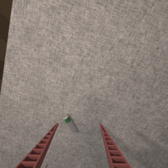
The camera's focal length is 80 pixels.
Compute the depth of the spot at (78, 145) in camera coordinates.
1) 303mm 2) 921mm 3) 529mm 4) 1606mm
1
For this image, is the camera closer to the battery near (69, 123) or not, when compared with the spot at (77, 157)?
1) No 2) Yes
2
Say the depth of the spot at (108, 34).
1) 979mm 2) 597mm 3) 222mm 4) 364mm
3
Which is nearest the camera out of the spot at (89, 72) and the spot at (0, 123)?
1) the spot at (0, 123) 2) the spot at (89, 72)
2
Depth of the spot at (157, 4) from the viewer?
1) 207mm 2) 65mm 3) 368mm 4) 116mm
1
